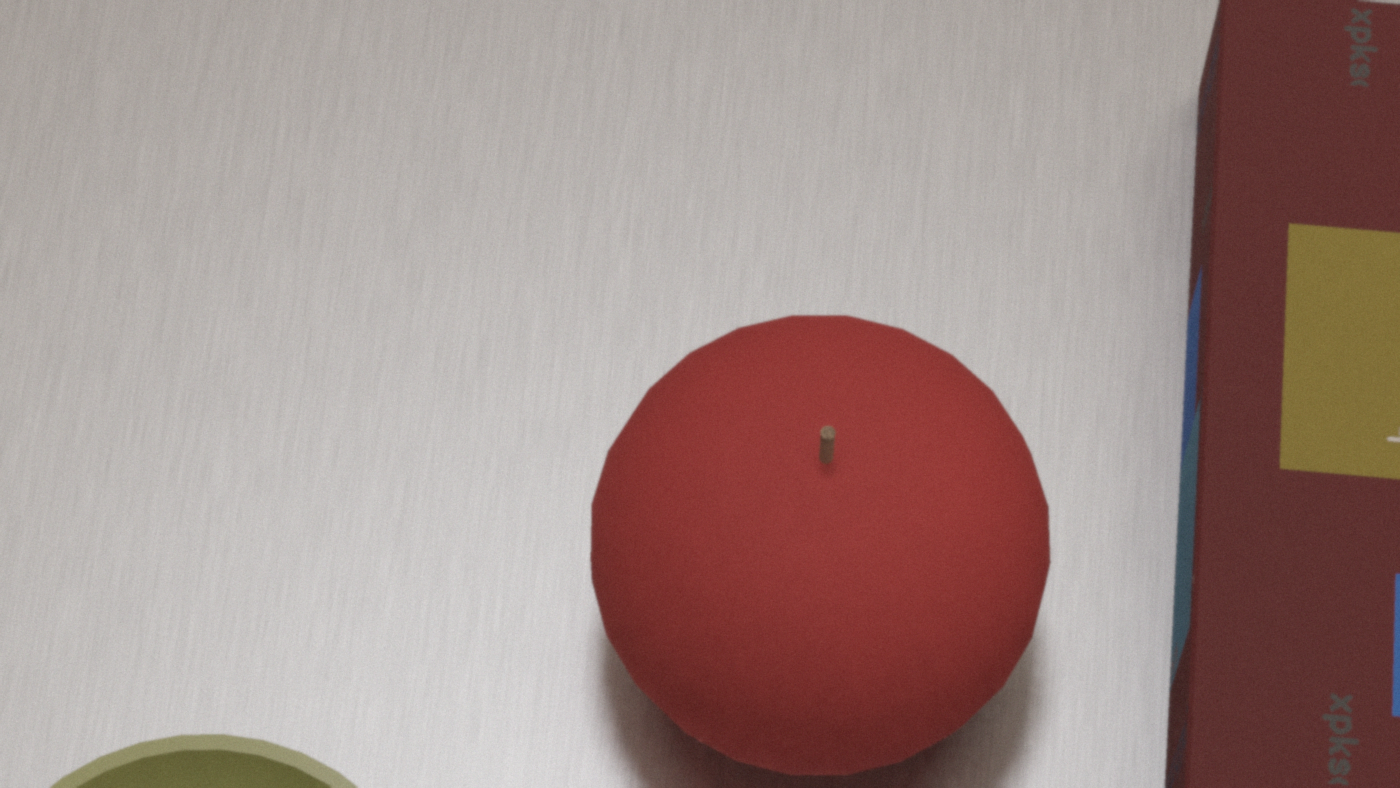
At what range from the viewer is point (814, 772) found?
718 millimetres

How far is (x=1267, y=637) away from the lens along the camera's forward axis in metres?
0.71

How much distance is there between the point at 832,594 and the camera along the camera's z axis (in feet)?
2.25

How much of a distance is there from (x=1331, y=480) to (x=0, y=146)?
0.891 feet

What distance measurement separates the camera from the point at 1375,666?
0.71m

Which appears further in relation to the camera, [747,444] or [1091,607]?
[1091,607]

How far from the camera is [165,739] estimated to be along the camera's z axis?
0.72 metres

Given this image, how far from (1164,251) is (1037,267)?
0.03 metres

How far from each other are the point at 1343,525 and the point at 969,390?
74 millimetres

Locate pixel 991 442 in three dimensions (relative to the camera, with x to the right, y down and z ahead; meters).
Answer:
(0.051, 0.008, 0.704)

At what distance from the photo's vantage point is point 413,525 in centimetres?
76.8

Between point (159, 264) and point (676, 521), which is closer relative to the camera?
point (676, 521)

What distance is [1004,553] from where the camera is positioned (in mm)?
698

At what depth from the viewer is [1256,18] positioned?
2.524 ft

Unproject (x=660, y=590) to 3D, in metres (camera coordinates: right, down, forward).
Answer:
(-0.007, 0.034, 0.696)

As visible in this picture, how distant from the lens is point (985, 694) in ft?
2.34

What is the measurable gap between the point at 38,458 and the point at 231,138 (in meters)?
0.08

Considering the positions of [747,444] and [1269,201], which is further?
[1269,201]

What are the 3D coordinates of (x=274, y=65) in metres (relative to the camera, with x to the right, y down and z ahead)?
(-0.085, -0.066, 0.811)

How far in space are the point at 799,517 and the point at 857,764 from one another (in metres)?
0.05

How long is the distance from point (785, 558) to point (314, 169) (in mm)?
163
